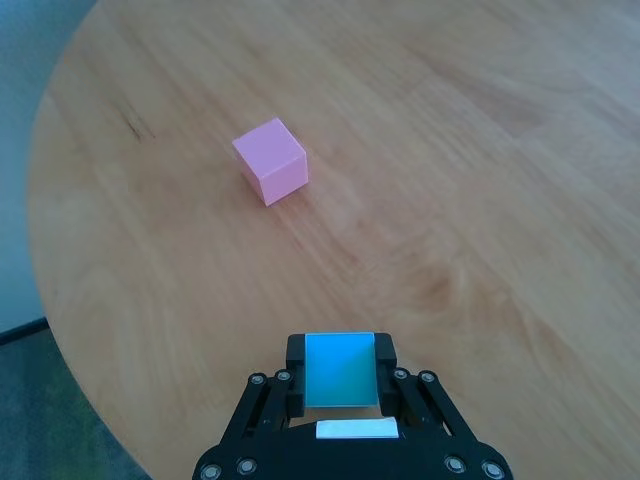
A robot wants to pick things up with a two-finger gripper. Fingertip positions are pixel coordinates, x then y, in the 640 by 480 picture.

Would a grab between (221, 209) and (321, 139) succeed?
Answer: Yes

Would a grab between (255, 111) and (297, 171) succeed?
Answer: No

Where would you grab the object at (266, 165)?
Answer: [[234, 194], [310, 151]]

